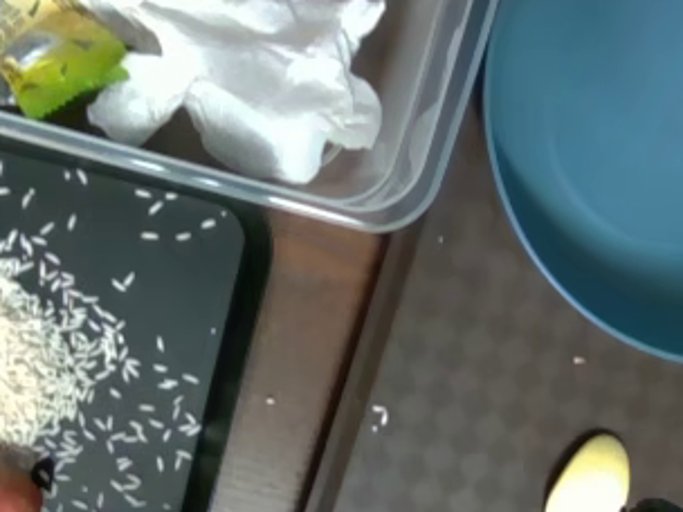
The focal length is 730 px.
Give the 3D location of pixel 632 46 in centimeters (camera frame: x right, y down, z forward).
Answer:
(12.1, -8.8, 32.0)

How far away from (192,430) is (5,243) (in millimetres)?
110

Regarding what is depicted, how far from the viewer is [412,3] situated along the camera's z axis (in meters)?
0.305

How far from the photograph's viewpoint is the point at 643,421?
33.5 centimetres

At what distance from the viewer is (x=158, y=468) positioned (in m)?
0.306

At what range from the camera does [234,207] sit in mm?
303

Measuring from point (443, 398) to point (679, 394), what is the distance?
10.7cm

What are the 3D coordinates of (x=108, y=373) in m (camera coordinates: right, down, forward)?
(-0.098, 0.050, 0.300)

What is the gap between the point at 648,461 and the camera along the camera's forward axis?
1.105ft

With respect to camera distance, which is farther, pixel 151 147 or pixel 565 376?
pixel 565 376

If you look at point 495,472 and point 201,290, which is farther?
point 495,472

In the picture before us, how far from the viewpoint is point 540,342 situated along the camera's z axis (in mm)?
326

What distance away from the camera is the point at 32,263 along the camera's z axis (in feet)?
0.960

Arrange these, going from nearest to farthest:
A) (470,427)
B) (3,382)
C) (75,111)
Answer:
(75,111)
(3,382)
(470,427)

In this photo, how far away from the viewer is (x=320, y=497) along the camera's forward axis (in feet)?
1.039

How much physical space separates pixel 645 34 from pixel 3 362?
0.992ft

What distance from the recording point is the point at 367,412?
31.7cm

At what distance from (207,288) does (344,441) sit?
8.9cm

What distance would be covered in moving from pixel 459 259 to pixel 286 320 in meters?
0.078

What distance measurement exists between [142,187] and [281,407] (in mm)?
111

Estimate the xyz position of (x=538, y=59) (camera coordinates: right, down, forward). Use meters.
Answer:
(0.080, -0.080, 0.311)

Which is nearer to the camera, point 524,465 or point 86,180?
point 86,180

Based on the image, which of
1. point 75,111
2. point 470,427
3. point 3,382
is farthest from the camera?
point 470,427
